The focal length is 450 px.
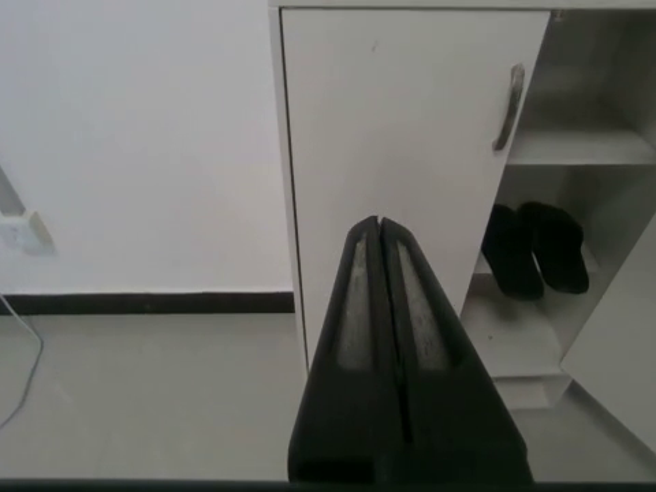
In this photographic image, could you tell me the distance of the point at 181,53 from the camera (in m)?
0.616

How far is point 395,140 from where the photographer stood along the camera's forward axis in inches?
16.63

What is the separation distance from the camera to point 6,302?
3.030ft

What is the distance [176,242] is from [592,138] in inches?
27.03

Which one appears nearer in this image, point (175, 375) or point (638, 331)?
point (638, 331)

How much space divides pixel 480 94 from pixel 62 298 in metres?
0.903

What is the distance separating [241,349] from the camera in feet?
2.987

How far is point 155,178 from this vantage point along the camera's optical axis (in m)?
0.747

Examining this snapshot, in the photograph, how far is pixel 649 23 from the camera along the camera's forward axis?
54.1cm

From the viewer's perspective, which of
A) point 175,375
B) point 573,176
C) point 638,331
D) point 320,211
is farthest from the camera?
point 175,375

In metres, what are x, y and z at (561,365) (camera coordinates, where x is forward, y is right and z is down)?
(0.720, 0.380, 0.196)

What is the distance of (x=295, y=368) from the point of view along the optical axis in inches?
34.45

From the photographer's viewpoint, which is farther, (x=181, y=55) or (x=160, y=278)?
(x=160, y=278)

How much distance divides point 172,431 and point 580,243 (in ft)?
2.422

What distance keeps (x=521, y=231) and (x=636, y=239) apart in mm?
150

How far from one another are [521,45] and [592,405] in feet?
2.387

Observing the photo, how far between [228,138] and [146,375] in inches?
19.25

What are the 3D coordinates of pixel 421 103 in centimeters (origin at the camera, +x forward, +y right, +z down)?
(39.8, 8.2, -12.6)

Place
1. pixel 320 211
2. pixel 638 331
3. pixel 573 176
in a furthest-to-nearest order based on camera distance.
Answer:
pixel 573 176 → pixel 638 331 → pixel 320 211

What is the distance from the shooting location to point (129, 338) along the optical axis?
928 mm

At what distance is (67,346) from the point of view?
3.010ft

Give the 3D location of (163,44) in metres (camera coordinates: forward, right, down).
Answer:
(0.609, -0.221, -0.269)
